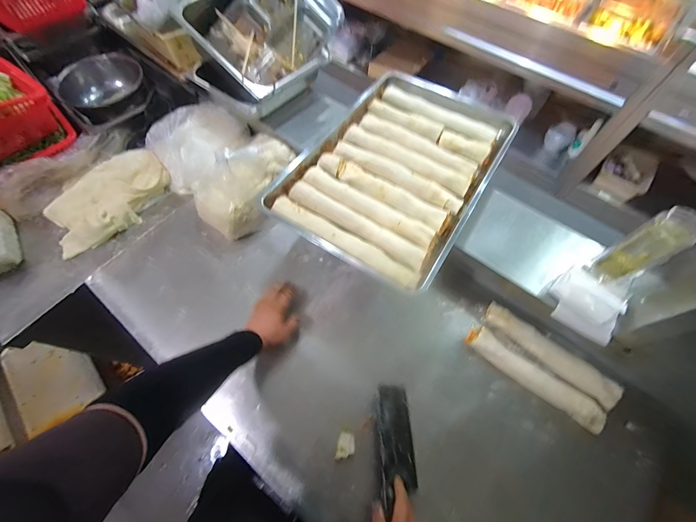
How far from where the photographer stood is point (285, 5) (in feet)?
2.817

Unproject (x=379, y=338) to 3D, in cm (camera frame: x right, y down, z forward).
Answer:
(7.4, 18.0, 71.2)

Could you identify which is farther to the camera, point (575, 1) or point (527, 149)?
point (527, 149)

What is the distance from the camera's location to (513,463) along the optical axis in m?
0.609

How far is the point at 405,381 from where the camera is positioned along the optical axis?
0.676 meters

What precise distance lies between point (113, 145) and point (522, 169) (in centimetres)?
222.9

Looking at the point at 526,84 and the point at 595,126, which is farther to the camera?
the point at 526,84

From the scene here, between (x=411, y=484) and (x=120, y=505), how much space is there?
1262mm

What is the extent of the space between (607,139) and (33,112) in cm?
227.3

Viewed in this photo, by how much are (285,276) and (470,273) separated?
457 mm

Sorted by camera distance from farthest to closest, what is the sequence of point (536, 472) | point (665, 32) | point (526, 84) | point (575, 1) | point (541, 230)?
point (526, 84) → point (575, 1) → point (665, 32) → point (541, 230) → point (536, 472)

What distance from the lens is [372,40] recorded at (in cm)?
238.1

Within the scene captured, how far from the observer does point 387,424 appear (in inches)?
22.40

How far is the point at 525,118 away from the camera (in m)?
2.025

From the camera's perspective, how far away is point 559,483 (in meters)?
0.582

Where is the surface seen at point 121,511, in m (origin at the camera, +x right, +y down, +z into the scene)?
(-0.852, 0.941, 1.160)

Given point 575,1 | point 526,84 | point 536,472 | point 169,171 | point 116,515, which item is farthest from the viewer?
point 526,84

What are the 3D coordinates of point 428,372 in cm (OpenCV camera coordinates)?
(17.7, 24.6, 68.0)

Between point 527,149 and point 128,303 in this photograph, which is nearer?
point 128,303

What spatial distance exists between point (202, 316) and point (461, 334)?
606 mm

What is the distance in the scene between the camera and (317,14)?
822 mm

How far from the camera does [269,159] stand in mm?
780

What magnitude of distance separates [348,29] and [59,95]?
2.043m
